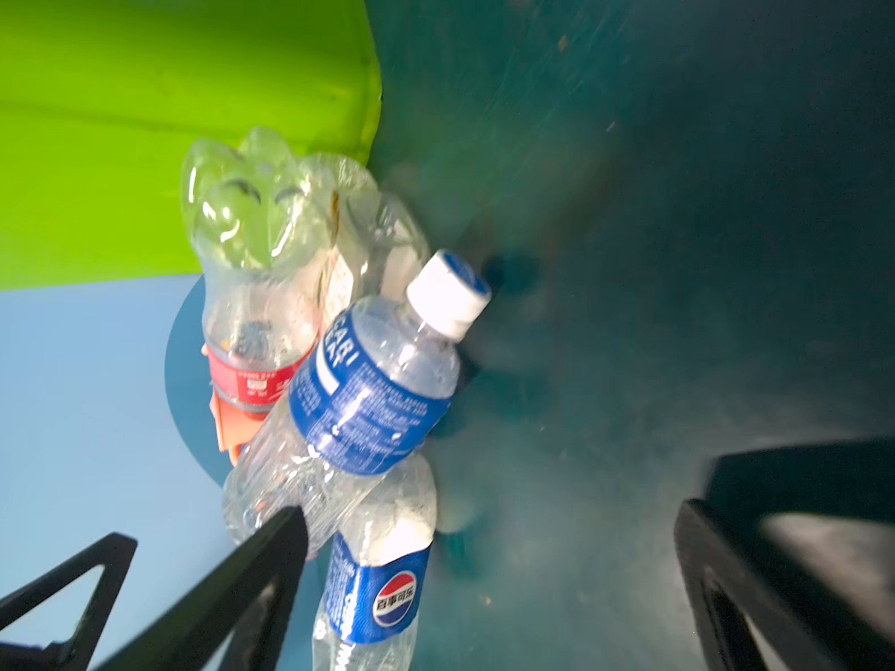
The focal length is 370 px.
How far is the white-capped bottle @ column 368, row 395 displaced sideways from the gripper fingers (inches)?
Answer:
left by 1.6 inches
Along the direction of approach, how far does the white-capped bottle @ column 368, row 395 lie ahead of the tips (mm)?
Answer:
about 53 millimetres
